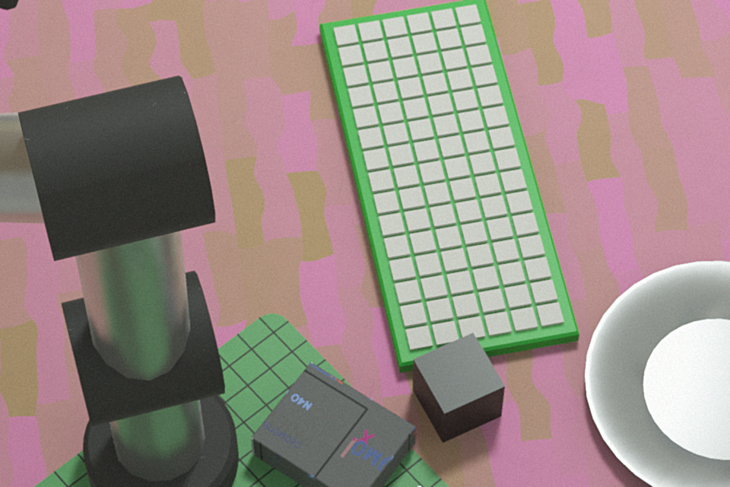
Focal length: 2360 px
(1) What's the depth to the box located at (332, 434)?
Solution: 5ft
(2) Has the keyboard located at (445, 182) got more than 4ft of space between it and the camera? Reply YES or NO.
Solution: YES
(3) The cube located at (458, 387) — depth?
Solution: 5ft
